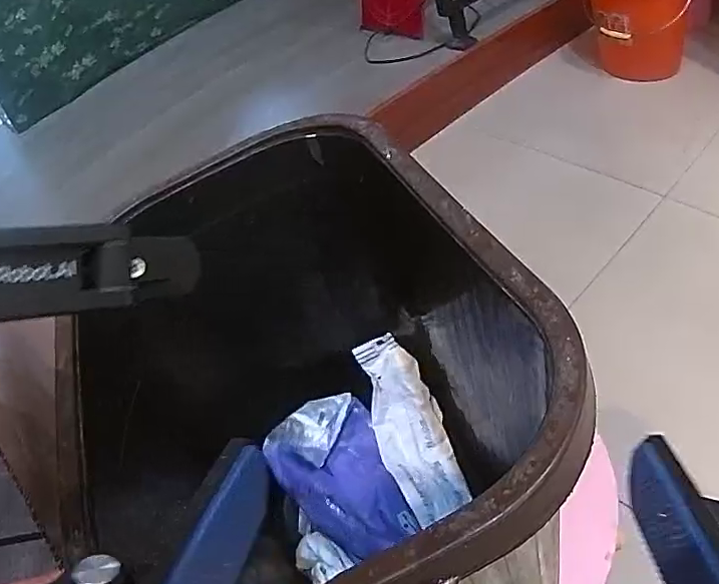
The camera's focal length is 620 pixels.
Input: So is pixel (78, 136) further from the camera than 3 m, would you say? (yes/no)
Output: No
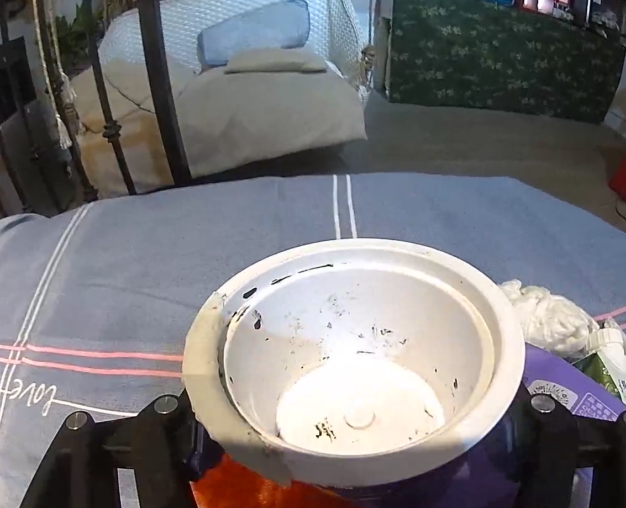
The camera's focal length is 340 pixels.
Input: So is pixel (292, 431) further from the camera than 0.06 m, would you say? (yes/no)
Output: Yes
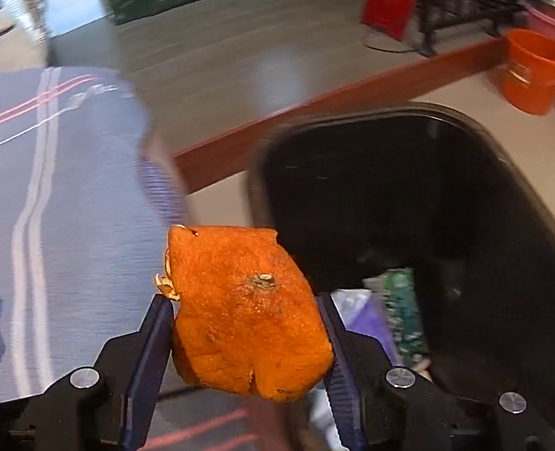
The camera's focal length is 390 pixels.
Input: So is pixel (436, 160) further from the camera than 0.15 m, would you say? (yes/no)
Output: Yes
